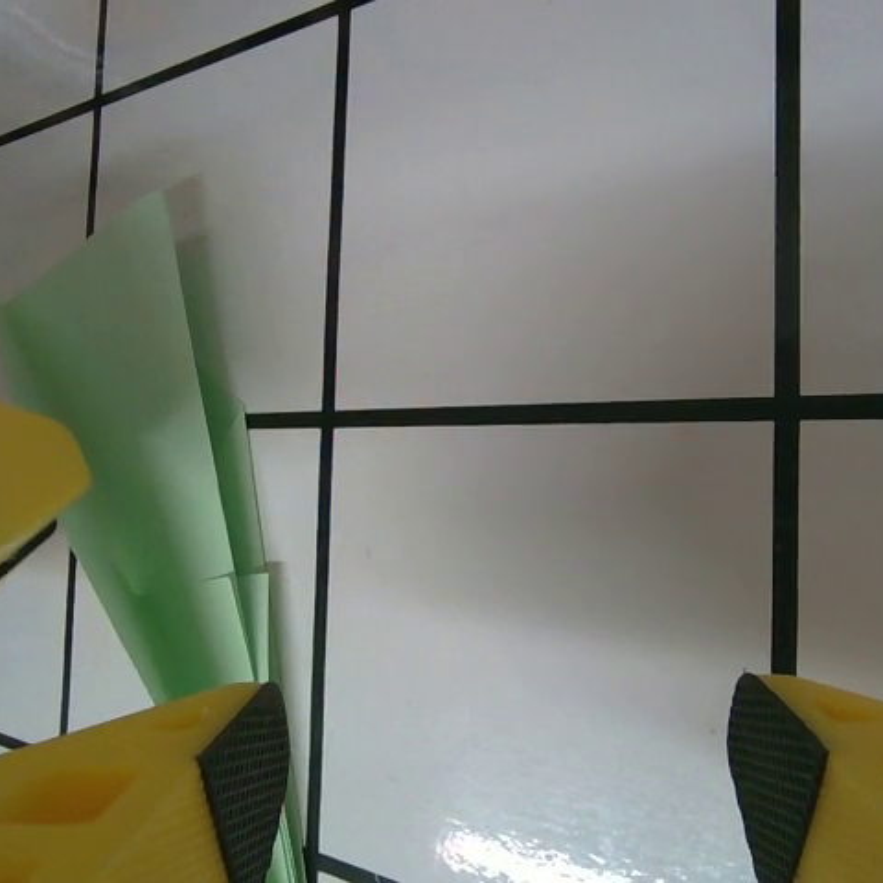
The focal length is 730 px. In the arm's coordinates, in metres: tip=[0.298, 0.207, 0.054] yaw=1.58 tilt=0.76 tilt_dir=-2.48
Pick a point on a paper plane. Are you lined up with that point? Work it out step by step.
Paper plane: at (144, 442)
Spot straight below the gripper: (628, 664)
Error right in the picture ≈ -0.137 m
Error up in the picture ≈ 0.050 m
Picture right, in the arm's axes = (cos(yaw), sin(yaw)) = (cos(1.58), sin(1.58)) = (-0.009, 1.000)
Picture up, in the arm's axes = (-sin(yaw), cos(yaw)) = (-1.000, -0.009)
Move = error right · picture right + error up · picture up = -0.137 · (-0.009, 1.000) + 0.050 · (-1.000, -0.009) = (-0.049, -0.137) m
New position = tip + move = (0.298, 0.207) + (-0.049, -0.137) = (0.249, 0.070) m
Length of the move = √((-0.049)² + (-0.137)²) = 0.145 m
Lined up (within 0.02 m)? 0.145 ≥ 0.02, so no
